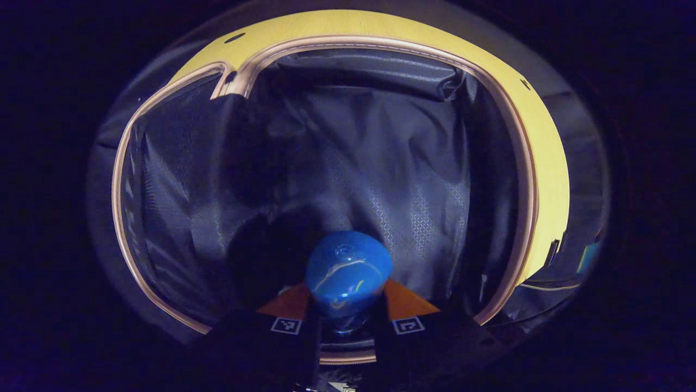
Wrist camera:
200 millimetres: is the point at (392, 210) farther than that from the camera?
No
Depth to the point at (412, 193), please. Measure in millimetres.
Approximately 151 millimetres
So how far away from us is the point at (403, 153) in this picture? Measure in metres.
Approximately 0.151 metres
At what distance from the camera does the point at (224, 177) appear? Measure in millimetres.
Approximately 95 millimetres
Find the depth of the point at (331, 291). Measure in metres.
Approximately 0.086 metres
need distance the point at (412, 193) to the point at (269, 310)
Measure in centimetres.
Approximately 15.2 centimetres
